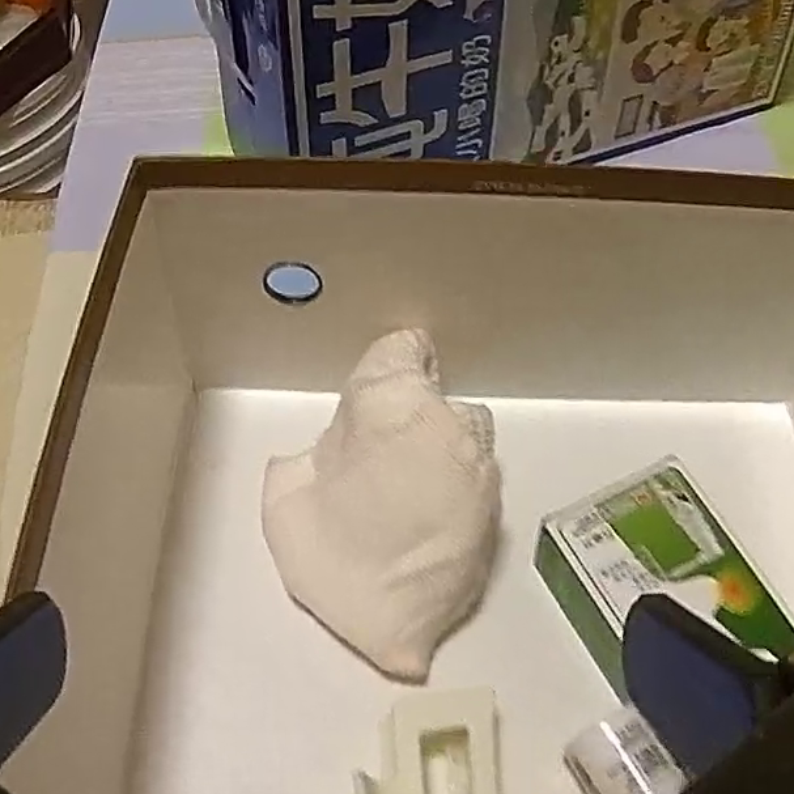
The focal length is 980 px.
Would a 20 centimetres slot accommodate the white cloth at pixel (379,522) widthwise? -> yes
